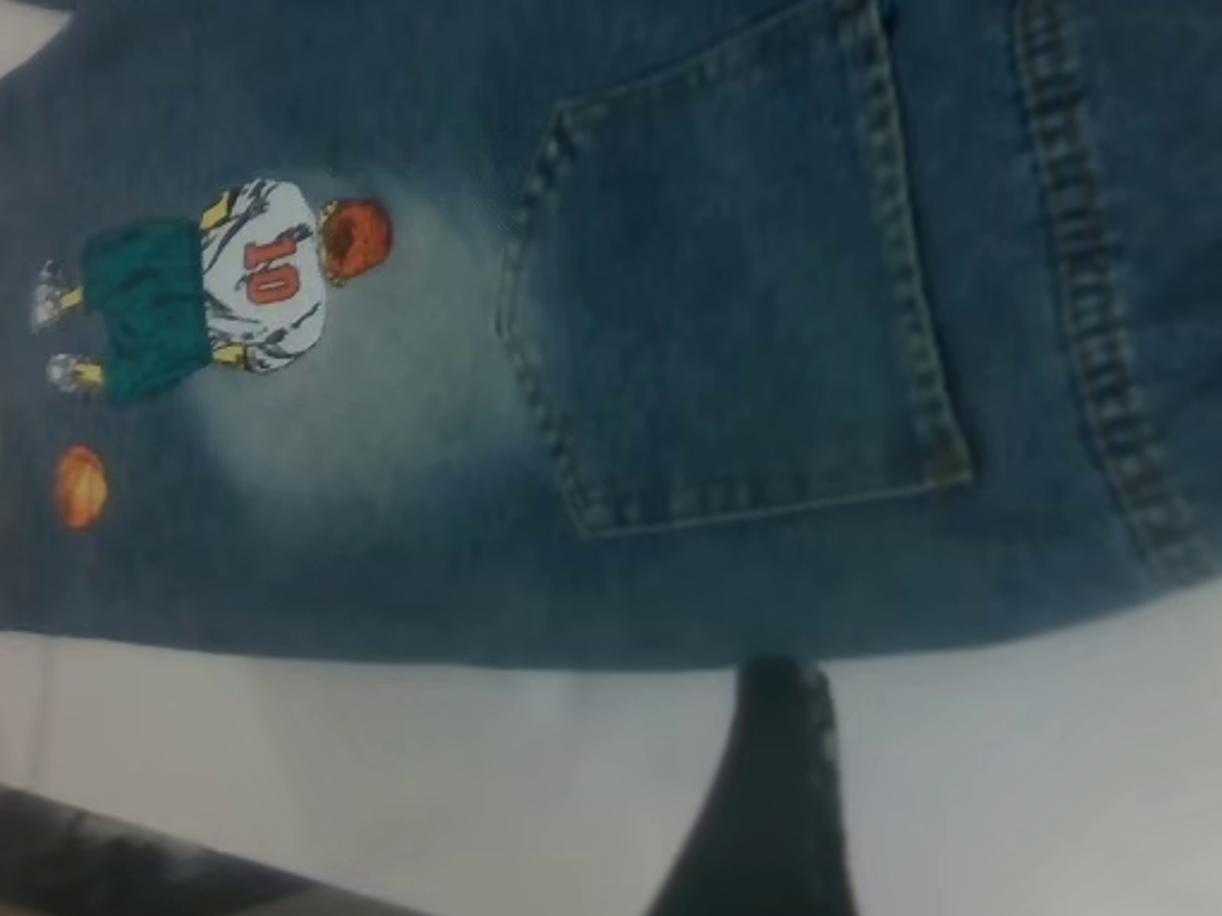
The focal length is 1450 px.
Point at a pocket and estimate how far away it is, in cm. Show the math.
Pixel: (740, 259)
Edges: (669, 68), (761, 518)
Apparent size = sqrt((761 - 669)**2 + (518 - 68)**2) = 459 px
Actual size ~ 11.2 cm
Depth = focal length * actual size / apparent size = 1450 * 11.2 / 459 = 35.4 cm
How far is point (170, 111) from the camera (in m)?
0.451
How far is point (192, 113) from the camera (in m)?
0.446
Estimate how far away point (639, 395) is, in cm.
35.7
